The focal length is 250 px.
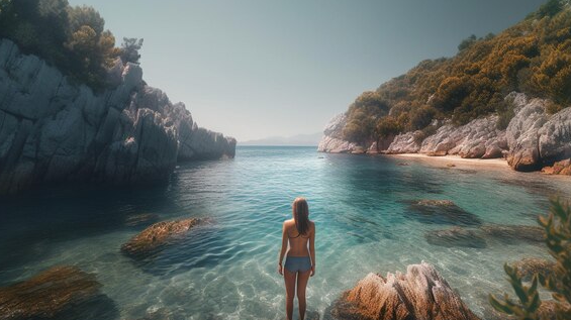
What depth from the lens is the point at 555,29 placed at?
163 feet

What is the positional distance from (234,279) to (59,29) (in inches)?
1421

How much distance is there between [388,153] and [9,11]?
77567 mm

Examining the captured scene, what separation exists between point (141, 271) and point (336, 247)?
8433 millimetres

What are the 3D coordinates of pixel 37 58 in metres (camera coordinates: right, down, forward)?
(-23.65, -9.78, 24.28)

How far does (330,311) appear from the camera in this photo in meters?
7.42

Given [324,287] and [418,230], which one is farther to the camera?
[418,230]

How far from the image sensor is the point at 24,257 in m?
11.4

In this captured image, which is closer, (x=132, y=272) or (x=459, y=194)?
(x=132, y=272)

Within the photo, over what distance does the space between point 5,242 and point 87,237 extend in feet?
12.0

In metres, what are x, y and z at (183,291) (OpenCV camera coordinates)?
(-3.48, 4.50, 8.67)

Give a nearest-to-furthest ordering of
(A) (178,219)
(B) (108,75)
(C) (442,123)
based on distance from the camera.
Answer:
(A) (178,219) → (B) (108,75) → (C) (442,123)

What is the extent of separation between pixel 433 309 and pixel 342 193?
60.1 ft

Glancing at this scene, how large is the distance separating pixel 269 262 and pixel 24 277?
918cm

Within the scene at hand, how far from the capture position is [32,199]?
21.7m

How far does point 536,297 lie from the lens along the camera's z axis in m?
3.15

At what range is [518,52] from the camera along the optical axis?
53228mm

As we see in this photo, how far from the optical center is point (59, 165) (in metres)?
25.0

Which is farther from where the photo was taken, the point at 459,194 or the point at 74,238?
the point at 459,194

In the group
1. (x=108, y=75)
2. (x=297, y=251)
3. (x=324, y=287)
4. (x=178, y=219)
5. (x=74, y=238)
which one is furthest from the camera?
(x=108, y=75)

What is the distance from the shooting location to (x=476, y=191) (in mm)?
22598

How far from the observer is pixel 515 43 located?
5456cm

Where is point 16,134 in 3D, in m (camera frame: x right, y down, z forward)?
(-23.83, -2.25, 22.65)
